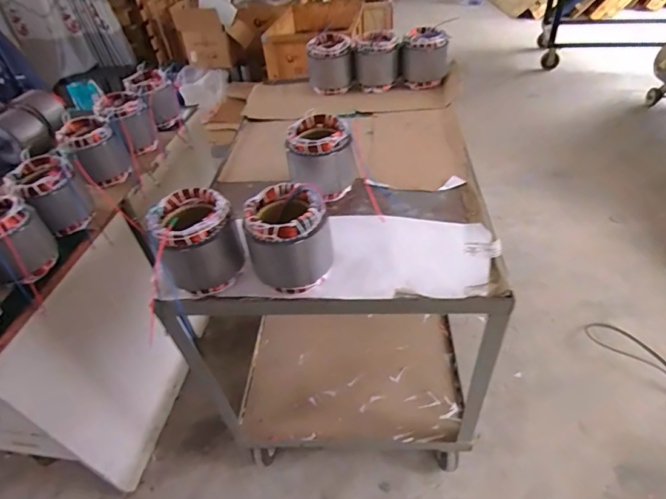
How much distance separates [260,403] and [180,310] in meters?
0.686

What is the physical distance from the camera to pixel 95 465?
1268 mm

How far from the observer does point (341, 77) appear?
61.12 inches

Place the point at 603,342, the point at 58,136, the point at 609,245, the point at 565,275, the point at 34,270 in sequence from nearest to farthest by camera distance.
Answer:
the point at 34,270, the point at 58,136, the point at 603,342, the point at 565,275, the point at 609,245

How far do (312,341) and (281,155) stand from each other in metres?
0.674

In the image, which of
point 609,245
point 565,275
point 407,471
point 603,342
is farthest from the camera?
point 609,245

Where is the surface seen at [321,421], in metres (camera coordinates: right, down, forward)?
(-0.034, 0.520, 1.280)

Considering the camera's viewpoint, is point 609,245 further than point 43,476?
Yes

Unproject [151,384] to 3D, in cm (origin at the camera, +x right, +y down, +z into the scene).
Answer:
(-58.5, 43.5, 135.9)

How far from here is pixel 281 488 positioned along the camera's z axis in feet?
4.461

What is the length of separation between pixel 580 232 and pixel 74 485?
8.251ft

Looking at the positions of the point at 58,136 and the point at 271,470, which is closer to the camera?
the point at 58,136

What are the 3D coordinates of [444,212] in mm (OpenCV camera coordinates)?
(256, -86, 975)

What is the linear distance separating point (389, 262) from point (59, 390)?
1008mm

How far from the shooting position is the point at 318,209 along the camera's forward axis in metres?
0.746

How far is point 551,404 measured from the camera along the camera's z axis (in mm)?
1466

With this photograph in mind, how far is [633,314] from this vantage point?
1774mm

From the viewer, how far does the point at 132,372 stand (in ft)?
4.338

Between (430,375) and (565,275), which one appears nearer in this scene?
(430,375)

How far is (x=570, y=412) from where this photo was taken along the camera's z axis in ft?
4.672

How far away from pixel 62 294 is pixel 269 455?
803 millimetres

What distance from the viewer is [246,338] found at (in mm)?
1819

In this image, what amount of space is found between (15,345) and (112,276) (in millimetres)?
278
